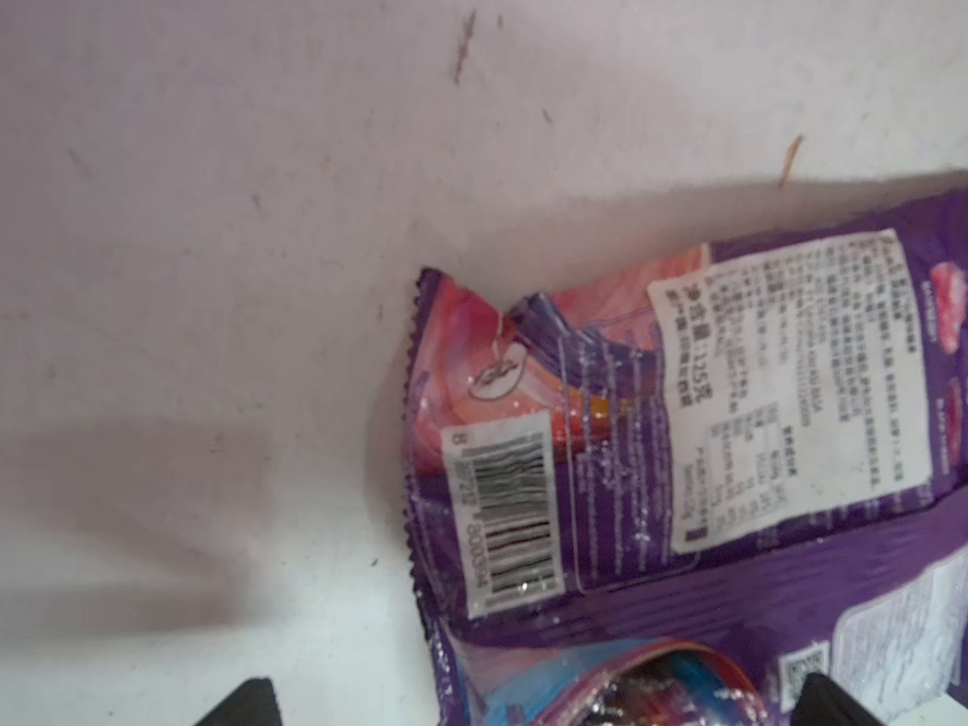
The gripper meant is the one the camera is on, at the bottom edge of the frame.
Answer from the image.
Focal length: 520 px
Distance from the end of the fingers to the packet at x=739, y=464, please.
5.9 cm
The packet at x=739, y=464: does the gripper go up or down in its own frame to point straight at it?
up
